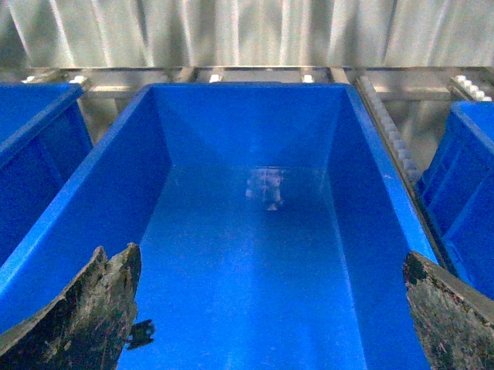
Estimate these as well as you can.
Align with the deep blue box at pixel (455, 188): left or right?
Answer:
Right
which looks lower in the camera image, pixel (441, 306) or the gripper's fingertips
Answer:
Pixel (441, 306)
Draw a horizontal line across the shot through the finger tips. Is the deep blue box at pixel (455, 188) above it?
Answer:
Yes
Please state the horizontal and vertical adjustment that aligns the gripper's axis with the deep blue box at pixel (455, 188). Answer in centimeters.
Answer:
27.9 cm right / 14.1 cm down
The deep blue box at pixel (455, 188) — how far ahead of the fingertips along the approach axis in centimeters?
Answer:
Approx. 29.0 cm
